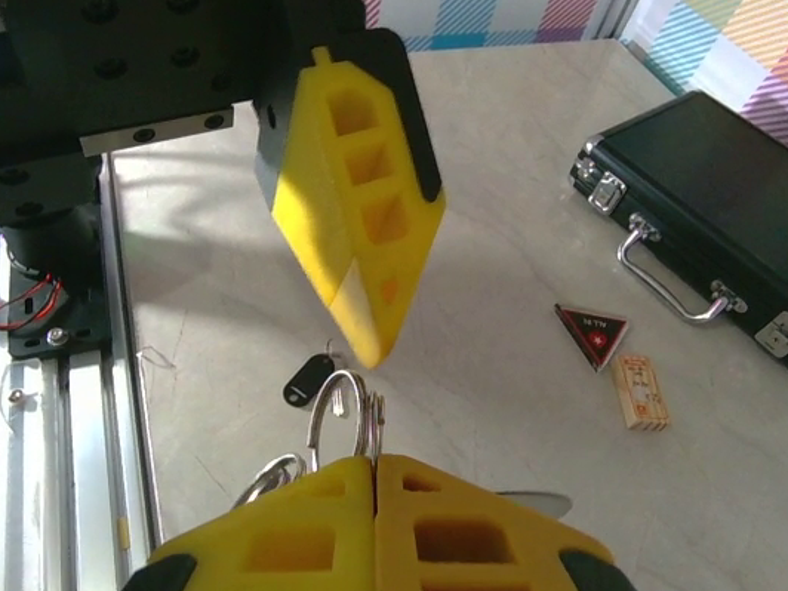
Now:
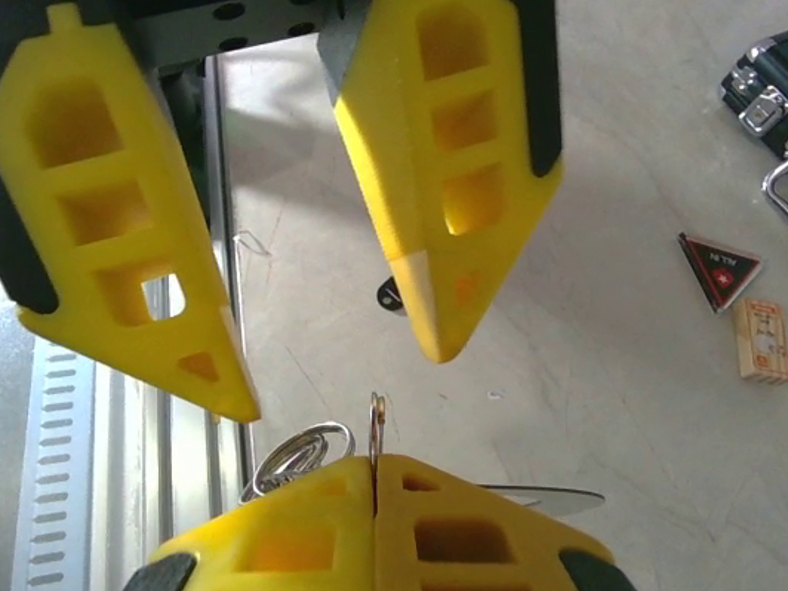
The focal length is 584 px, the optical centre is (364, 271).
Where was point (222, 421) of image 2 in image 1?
[132, 546]
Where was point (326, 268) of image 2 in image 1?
[231, 374]
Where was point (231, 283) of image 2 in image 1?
[136, 400]
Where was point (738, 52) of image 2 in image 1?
[578, 147]
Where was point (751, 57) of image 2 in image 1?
[587, 150]
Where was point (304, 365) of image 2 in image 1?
[215, 472]
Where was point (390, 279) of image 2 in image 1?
[296, 375]
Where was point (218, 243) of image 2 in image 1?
[120, 361]
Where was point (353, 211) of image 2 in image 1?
[255, 316]
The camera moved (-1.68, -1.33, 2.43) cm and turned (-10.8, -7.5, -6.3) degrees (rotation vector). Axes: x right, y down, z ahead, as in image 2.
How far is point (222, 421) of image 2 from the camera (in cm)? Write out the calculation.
Same point in image 1: (132, 546)
Lens distortion: small
With the camera's turn undone = (132, 546) rotated by (10.8, 7.5, 6.3) degrees = (208, 393)
Disparity in y = 393 − 421 = -28 px
Pixels from centre = 393 − 271 = 122 px
Depth = (focal length × move down − pixels from centre × move ahead) / disparity = (584 × (-1.33) − 122 × 2.43) / (-28) = (-776.72 − 296.46) / (-28) = -1073.18 / (-28) = 38.3 cm
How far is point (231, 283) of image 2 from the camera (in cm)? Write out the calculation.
Same point in image 1: (136, 400)
Lens distortion: small
With the camera's turn undone = (136, 400) rotated by (10.8, 7.5, 6.3) degrees = (218, 265)
Disparity in y = 265 − 283 = -18 px
Pixels from centre = 265 − 271 = -6 px
Depth = (focal length × move down − pixels from centre × move ahead) / disparity = (584 × (-1.33) − (-6) × 2.43) / (-18) = (-776.72 − (-14.58)) / (-18) = -762.14 / (-18) = 42.3 cm
